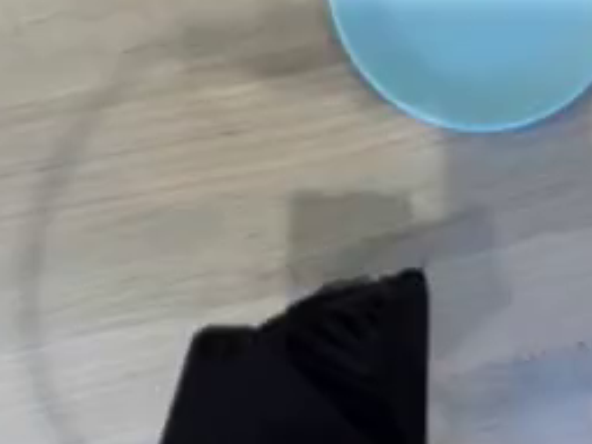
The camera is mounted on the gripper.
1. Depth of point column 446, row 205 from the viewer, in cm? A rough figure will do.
around 33 centimetres
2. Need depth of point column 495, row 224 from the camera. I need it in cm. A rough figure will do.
around 33 centimetres
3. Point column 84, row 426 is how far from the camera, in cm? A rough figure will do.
around 35 centimetres
